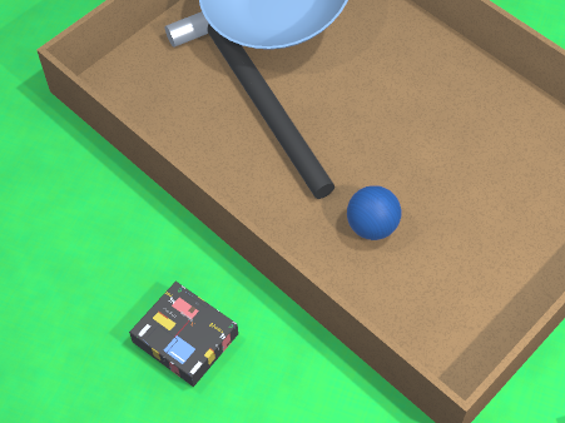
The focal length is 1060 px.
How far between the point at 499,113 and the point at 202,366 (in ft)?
1.479

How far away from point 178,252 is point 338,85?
27.8 centimetres

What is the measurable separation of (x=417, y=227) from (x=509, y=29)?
0.847 ft

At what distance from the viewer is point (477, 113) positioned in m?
1.197

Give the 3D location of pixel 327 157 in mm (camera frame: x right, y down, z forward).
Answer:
(50, -60, 1168)

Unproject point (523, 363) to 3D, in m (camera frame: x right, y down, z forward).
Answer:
(0.236, 0.149, 1.035)

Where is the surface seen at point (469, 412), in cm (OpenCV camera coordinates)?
(16.9, 18.1, 95.5)

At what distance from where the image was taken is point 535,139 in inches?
46.33

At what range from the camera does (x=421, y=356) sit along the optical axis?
1044 millimetres

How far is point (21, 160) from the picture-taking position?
3.849 feet

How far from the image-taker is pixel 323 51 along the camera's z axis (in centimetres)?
124.5

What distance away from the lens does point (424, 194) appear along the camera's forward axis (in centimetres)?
114.1

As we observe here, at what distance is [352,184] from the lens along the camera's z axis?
45.23 inches

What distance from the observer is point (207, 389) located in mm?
1032

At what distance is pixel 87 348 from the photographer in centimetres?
105.6
